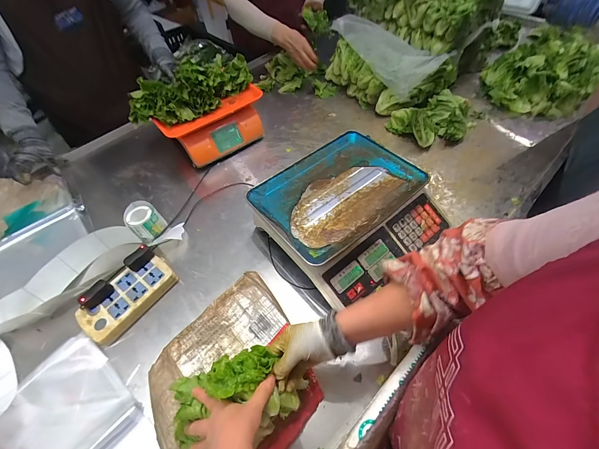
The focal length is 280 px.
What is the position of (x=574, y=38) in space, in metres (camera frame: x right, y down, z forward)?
(0.898, -0.607, 0.916)

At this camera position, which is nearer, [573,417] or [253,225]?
[573,417]

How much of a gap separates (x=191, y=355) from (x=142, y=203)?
0.374 meters

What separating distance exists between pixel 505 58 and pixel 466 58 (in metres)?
0.127

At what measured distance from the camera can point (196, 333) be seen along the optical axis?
0.531 meters

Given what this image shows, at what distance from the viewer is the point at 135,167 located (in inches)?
32.05

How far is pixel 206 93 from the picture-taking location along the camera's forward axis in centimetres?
73.0

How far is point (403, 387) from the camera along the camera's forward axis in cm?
40.9

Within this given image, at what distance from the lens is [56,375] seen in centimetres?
49.5

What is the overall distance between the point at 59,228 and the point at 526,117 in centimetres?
132.8

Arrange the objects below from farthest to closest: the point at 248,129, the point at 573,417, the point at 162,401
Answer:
the point at 248,129
the point at 162,401
the point at 573,417

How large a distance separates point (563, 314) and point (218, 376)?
388 millimetres

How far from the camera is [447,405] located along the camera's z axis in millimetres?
232

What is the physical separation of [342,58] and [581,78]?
71.8 cm

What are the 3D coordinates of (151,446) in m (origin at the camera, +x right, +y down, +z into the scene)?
(-0.227, 0.343, 0.433)

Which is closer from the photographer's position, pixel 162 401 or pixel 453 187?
pixel 162 401

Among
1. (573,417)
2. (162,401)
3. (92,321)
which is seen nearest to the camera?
(573,417)

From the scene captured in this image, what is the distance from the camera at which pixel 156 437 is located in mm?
437

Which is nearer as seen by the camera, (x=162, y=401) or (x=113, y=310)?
(x=162, y=401)

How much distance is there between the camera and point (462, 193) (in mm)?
691

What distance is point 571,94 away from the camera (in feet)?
2.684

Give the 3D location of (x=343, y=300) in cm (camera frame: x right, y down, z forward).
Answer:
(7.9, 13.5, 50.0)

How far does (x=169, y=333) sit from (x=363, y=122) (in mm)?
794
